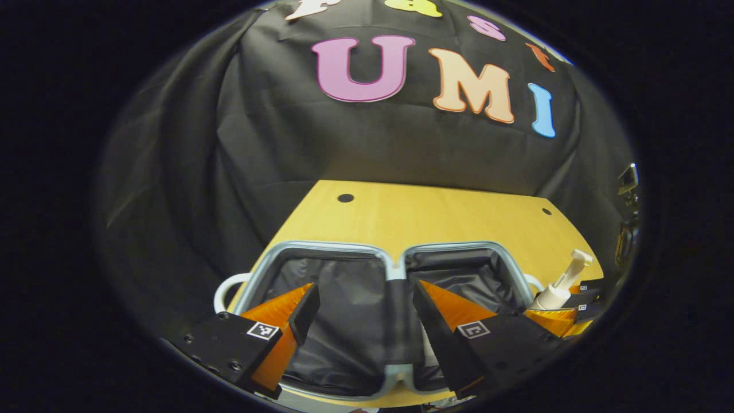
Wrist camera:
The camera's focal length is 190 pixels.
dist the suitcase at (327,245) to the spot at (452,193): 52.2 cm
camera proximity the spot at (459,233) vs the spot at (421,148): The spot at (459,233)
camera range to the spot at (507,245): 38.1 cm
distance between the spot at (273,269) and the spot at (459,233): 43.9 cm
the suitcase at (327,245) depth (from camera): 30.2 cm
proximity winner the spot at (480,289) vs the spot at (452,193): The spot at (480,289)
